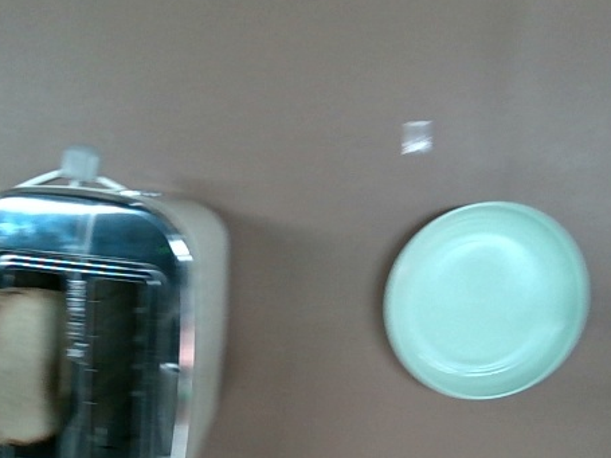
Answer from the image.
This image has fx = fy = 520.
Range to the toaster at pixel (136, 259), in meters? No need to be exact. The depth is 0.33 meters.
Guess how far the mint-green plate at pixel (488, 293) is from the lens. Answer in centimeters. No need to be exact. Somewhere near 53 centimeters.
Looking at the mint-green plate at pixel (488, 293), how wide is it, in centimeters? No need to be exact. The mint-green plate at pixel (488, 293): about 21 centimeters.
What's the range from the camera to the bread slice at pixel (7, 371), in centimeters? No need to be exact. It's about 31 centimeters away.
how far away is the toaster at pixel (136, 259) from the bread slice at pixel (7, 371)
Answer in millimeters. Close to 102 millimeters.
